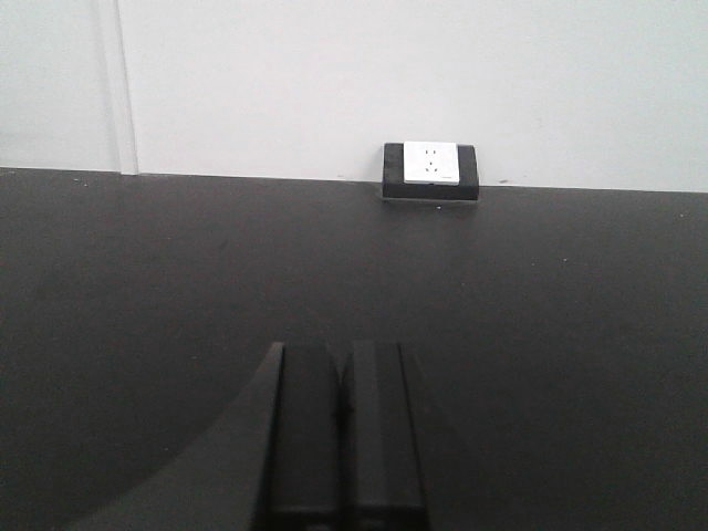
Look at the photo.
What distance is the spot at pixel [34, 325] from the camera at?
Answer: 462 millimetres.
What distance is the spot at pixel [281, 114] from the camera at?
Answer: 862 millimetres.
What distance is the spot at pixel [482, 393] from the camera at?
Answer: 398 millimetres.
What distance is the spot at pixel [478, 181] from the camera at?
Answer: 824 millimetres.
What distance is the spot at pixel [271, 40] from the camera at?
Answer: 813 millimetres.
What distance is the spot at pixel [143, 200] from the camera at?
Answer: 777 millimetres.
